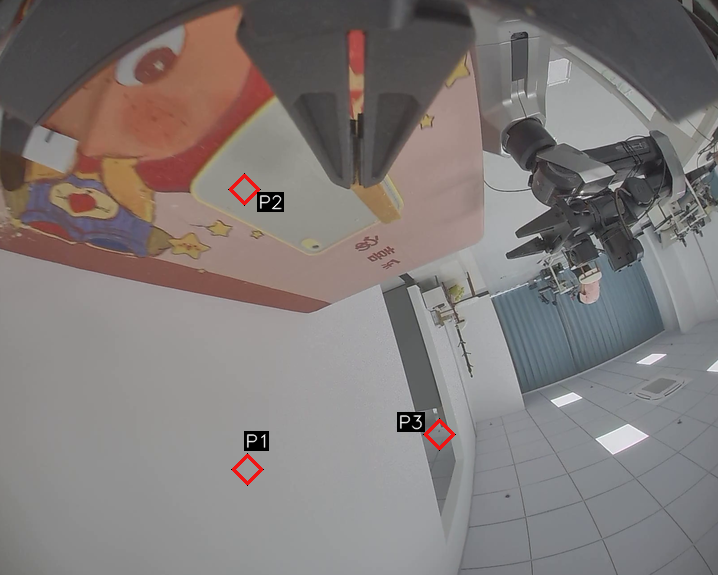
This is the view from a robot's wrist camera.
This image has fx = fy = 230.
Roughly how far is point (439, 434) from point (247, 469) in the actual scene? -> approx. 4.806 meters
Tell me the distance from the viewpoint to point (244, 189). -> approx. 0.257 meters
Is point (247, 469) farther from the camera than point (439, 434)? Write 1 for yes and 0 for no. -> 0
